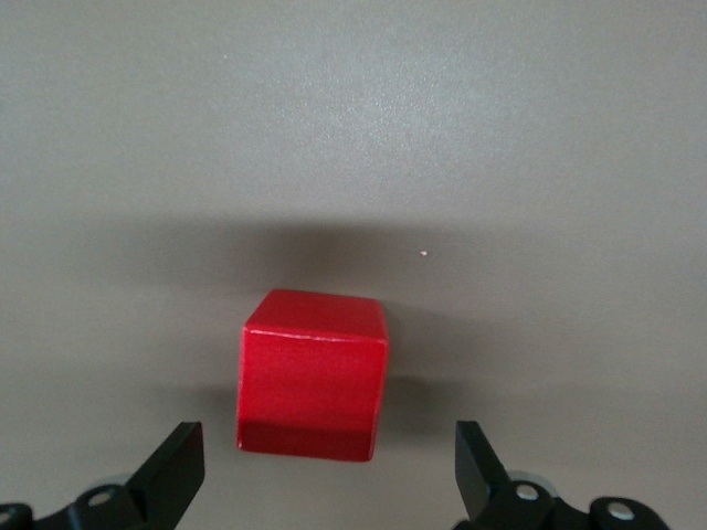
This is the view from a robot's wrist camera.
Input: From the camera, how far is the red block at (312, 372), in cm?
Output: 14.8
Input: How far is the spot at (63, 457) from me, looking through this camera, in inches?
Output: 8.1
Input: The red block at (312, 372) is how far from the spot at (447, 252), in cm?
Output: 8.0
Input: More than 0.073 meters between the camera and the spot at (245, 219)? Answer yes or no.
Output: Yes.
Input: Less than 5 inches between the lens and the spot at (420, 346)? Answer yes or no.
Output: No.
